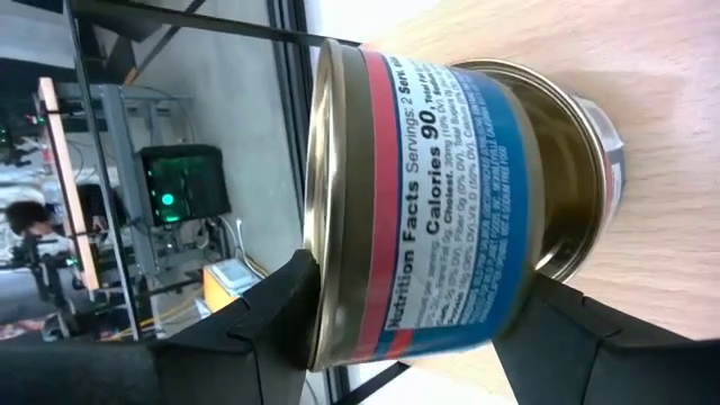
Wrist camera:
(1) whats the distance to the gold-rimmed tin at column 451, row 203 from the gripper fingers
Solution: Measured from the fingertips, the gold-rimmed tin at column 451, row 203 is 0.044 metres away.
